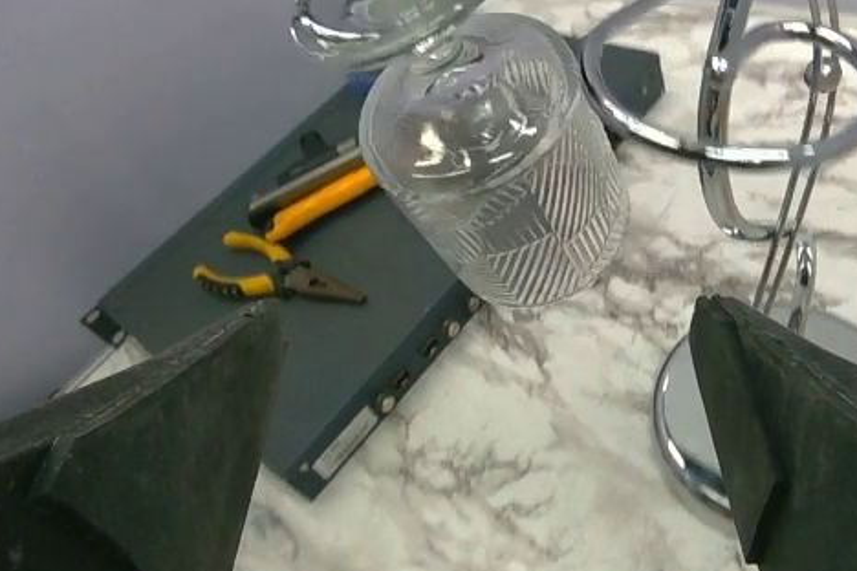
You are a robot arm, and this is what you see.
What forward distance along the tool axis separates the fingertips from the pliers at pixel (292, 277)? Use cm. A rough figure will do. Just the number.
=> 24
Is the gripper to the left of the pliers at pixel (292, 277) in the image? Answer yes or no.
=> no
